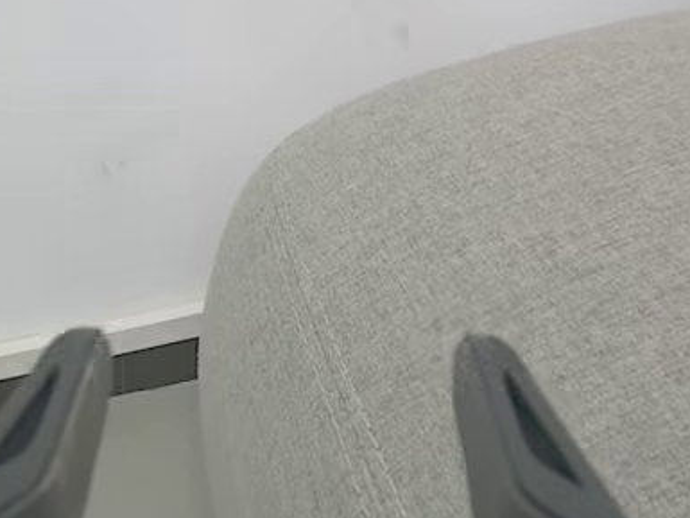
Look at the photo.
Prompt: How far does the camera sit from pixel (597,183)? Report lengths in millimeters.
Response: 240 mm

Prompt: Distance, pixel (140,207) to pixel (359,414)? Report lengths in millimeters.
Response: 418 mm

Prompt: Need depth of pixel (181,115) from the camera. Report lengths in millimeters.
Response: 569 mm

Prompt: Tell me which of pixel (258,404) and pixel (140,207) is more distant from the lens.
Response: pixel (140,207)

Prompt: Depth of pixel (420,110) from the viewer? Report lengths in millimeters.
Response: 305 mm

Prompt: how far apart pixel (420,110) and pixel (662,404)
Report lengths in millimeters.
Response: 154 mm

